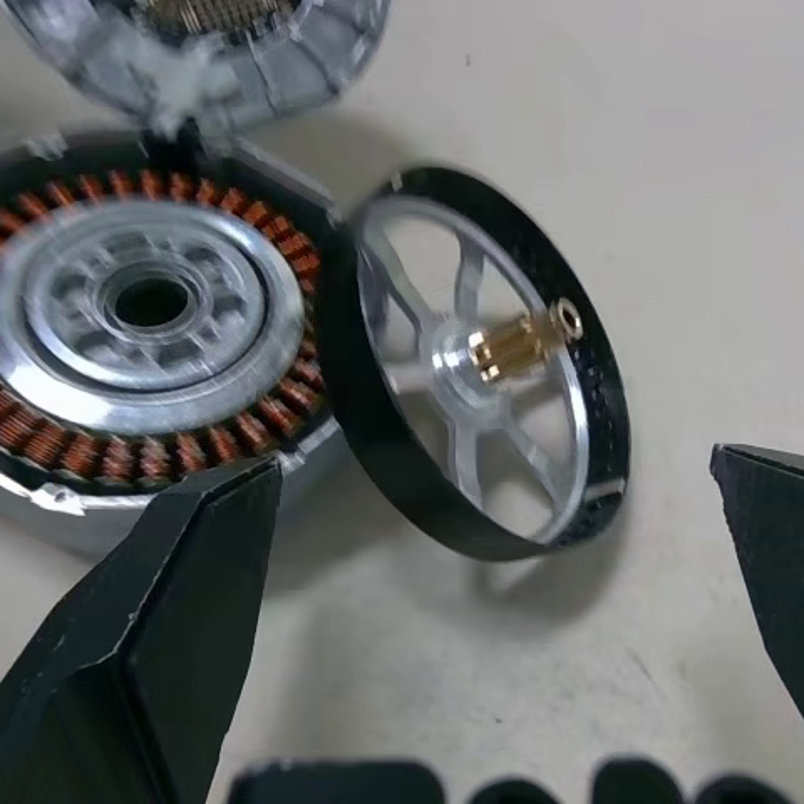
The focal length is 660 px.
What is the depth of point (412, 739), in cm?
12.5
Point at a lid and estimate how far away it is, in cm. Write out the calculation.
Pixel: (471, 369)
Edge pixels: (380, 193), (559, 550)
Size in the image = √((559 - 380)² + (550 - 193)²) = 399 px
Actual size ≈ 7.9 cm
Depth = focal length · actual size / size in the image = 660 · 7.9 / 399 = 13.1 cm
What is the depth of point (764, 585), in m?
0.087
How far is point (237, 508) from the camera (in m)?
0.083
